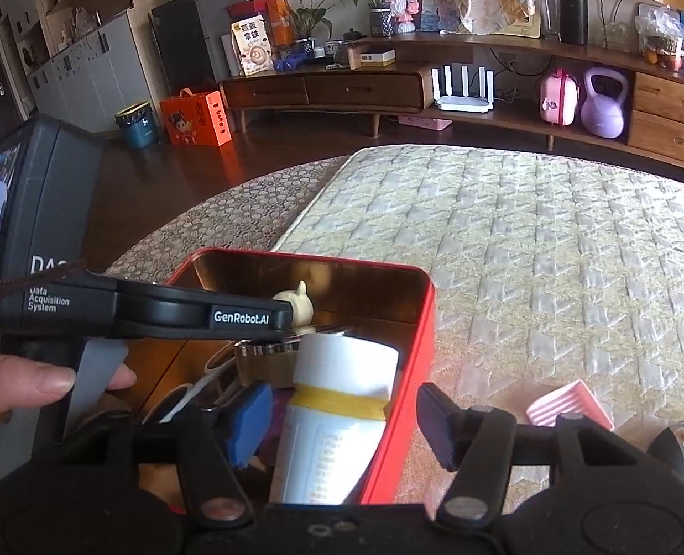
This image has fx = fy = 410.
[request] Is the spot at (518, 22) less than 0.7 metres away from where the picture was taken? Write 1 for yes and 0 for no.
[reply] 0
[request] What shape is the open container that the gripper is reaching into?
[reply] It is a box with four sides and rounded corners.
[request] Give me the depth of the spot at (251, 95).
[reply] It's about 2.00 metres away.
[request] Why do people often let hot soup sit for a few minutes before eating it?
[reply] They let it cool so that it doesn't burn their mouth.
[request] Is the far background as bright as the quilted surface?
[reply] No, the far left of the room is darker, while the quilted surface is brightly lit.
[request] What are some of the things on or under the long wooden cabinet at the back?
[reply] Purple kettlebell, white router, pink case, plants
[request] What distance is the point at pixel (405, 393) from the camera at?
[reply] It's roughly 0.19 metres from the lens.
